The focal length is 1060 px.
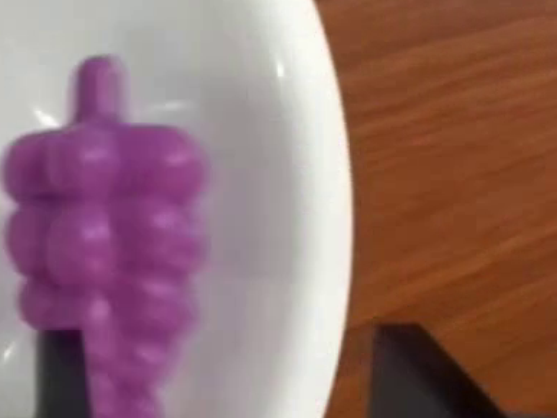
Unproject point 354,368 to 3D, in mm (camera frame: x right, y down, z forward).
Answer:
(21, 47, 317)

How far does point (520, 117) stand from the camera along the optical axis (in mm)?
359

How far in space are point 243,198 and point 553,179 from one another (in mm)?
172

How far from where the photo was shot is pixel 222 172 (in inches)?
8.88

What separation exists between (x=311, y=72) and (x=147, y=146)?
0.04 metres

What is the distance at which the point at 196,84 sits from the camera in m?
0.23

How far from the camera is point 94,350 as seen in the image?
0.18 m

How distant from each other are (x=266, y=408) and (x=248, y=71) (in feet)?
0.22

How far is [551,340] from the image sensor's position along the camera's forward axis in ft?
1.20

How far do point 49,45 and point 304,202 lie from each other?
7.2cm

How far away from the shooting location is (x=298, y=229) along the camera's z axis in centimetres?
21.7

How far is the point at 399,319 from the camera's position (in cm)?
32.7

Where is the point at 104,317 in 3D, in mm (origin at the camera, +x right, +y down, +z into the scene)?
(-31, 19, 184)

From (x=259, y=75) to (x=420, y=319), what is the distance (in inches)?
5.48

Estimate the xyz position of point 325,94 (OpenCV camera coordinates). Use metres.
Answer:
(0.009, -0.023, 0.218)

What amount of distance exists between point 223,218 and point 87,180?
0.161 feet

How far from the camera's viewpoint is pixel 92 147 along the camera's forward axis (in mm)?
183

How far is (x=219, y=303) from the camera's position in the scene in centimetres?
22.5
